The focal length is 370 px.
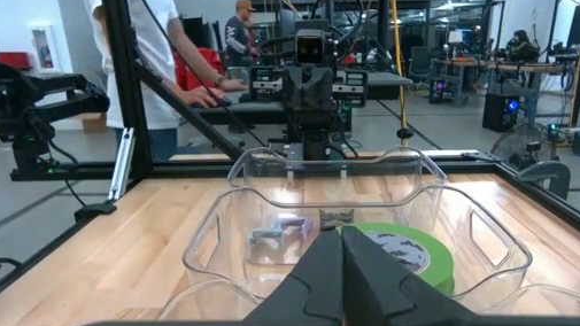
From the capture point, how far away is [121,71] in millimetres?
728

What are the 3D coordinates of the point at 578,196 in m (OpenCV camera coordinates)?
(2.036, 0.238, 2.509)

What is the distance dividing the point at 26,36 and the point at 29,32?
45 millimetres

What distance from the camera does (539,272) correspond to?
0.408 meters

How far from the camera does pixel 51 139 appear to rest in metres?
0.816

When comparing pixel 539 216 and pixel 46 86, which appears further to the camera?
pixel 46 86

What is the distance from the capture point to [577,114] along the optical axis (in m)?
3.476

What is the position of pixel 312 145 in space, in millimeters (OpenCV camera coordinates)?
(47, -35, 753)

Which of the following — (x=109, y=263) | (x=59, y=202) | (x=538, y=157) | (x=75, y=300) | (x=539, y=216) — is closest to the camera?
(x=75, y=300)

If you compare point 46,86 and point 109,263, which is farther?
point 46,86

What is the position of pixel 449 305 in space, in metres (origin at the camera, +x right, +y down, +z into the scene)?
(0.027, 0.024, 0.060)

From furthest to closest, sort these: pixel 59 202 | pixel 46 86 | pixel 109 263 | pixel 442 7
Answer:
pixel 442 7 → pixel 46 86 → pixel 59 202 → pixel 109 263

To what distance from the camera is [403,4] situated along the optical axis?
473.0 cm

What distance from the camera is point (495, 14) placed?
4532 mm

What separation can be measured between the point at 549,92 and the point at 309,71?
4.285 metres

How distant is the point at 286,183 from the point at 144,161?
0.301 m

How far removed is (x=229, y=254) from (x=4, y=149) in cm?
69.6

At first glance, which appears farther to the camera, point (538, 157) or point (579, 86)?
point (579, 86)

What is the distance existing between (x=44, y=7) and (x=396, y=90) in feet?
14.769

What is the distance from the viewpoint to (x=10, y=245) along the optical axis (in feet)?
1.812

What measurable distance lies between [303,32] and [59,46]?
4.740 meters

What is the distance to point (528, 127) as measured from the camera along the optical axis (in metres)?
2.895

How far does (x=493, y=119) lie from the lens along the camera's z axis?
390.6 centimetres
